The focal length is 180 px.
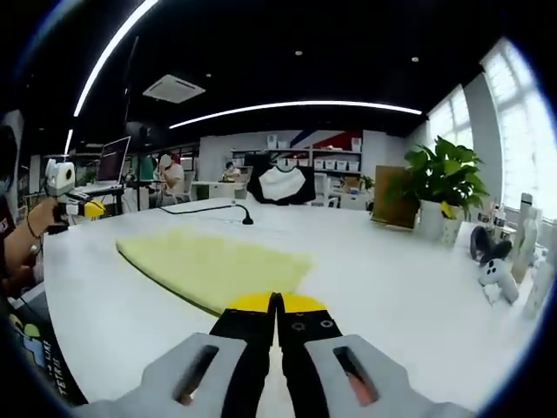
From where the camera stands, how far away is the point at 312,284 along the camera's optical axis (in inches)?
10.18

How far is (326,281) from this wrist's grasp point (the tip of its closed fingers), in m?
0.17

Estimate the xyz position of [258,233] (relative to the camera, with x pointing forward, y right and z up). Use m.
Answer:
(0.506, -0.048, -0.070)

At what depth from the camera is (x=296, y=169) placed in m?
1.25

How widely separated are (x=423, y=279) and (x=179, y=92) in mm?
3860

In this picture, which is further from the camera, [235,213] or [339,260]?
[235,213]

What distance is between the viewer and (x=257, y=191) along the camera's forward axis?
1.24 meters

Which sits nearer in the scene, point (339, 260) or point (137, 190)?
point (339, 260)

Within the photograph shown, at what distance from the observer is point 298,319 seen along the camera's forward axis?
72mm

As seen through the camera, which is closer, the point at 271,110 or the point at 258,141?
the point at 271,110

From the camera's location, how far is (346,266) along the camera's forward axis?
316 millimetres

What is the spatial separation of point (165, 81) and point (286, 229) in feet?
10.53

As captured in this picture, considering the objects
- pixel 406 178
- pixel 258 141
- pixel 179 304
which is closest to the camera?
pixel 179 304

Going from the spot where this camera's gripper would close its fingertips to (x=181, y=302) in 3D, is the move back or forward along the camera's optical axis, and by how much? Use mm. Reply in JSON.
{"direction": "forward", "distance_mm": 60}

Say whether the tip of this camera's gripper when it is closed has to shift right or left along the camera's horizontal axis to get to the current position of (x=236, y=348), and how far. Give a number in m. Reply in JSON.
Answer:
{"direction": "left", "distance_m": 0.025}

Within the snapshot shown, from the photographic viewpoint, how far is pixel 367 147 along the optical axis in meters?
4.43

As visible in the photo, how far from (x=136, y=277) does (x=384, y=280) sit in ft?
1.34

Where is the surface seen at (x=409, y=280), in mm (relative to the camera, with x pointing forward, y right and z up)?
(242, 235, -127)

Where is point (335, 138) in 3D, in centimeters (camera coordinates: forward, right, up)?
(474.6, 167.9, 197.2)

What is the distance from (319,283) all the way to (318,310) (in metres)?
0.20

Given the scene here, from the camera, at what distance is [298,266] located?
1.039ft

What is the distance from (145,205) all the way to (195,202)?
1.49 meters

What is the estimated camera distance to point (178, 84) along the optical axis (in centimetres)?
225.8

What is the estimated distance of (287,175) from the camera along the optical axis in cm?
124.7

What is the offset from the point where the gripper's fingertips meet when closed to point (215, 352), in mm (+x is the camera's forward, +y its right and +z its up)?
(-78, -33, 3)

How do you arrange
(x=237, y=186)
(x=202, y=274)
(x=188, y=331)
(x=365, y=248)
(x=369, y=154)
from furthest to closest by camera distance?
(x=369, y=154), (x=237, y=186), (x=365, y=248), (x=202, y=274), (x=188, y=331)

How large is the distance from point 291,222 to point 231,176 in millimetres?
4104
